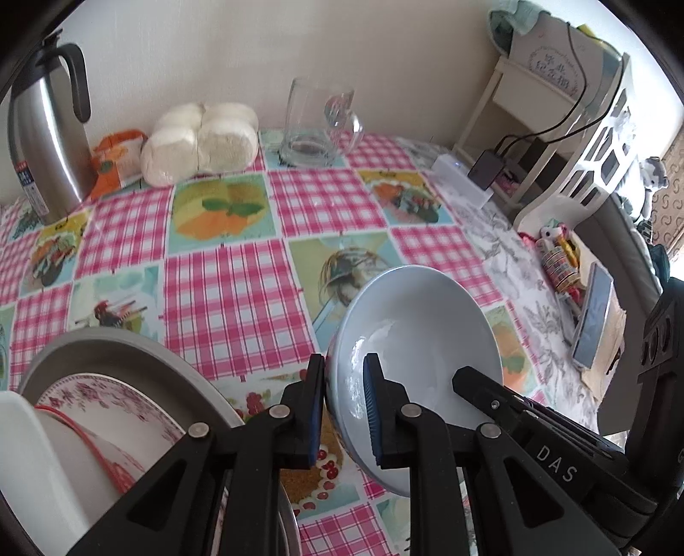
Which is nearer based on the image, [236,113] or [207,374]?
[207,374]

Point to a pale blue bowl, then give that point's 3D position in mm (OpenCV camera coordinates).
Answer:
(423, 342), at (54, 32, 164)

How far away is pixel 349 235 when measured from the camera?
10.93 inches

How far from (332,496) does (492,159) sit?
1.560ft

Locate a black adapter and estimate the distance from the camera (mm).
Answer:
(488,170), 345 mm

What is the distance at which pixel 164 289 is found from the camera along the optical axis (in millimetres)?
199

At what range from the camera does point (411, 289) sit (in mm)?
151

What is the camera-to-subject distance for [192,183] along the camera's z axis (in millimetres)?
265

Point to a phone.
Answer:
(592,316)

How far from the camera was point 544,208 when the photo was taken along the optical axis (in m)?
0.365

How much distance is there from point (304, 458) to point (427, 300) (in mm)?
121

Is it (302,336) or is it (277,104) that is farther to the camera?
(277,104)

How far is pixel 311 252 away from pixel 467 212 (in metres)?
0.275

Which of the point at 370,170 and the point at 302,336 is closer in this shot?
the point at 302,336

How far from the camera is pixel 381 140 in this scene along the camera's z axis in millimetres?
419

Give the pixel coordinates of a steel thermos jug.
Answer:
[42,141]

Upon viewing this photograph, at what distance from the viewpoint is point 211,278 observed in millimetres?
216

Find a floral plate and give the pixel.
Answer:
[106,406]

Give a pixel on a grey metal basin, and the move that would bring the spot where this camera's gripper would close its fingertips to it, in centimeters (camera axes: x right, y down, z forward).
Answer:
(128, 350), offset (-12.7, -0.1, -1.4)

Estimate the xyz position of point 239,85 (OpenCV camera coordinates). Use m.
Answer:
(-0.166, -0.343, 0.305)

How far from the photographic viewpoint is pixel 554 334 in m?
0.295

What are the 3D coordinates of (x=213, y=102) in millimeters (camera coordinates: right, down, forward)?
(-213, -321, 311)

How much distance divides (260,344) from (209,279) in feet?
0.253
